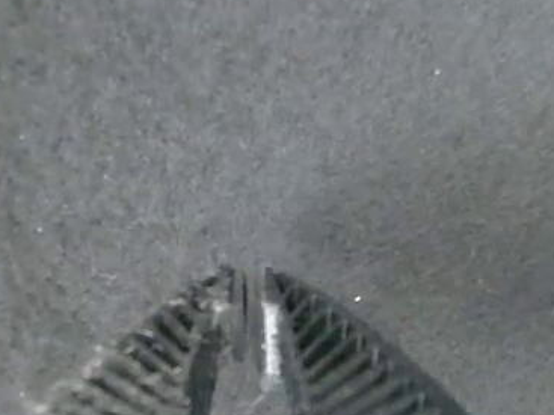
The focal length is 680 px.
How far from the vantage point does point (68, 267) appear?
0.14m

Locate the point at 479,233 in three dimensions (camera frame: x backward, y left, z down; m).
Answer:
(-0.137, -0.040, 0.005)

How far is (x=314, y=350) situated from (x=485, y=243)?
0.05 metres

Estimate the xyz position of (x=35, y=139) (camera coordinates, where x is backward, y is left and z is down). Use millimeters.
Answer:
(-131, 46, -13)

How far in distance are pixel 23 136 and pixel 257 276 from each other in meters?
0.05

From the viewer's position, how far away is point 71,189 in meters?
0.14

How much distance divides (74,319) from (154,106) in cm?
5.0

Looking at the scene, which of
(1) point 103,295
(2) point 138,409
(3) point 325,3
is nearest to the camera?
(2) point 138,409

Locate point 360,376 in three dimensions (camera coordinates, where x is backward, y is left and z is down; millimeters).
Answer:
(-103, -12, 25)

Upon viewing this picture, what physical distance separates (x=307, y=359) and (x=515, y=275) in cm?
5.6

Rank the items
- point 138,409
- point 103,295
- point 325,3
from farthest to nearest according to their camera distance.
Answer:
1. point 103,295
2. point 325,3
3. point 138,409

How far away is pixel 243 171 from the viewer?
13.3cm

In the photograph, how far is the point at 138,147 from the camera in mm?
131

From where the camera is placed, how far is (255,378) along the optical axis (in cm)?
15.1

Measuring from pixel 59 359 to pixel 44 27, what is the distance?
7.1 cm

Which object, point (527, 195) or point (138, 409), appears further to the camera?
point (527, 195)

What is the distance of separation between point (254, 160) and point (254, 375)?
0.05m

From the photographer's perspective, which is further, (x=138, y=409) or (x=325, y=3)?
(x=325, y=3)

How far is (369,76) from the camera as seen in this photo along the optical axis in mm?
125

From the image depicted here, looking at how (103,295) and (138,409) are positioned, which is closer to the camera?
(138,409)

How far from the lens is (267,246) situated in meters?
0.14

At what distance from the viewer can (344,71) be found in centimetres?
12.5

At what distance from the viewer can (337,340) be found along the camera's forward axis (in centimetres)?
11.0
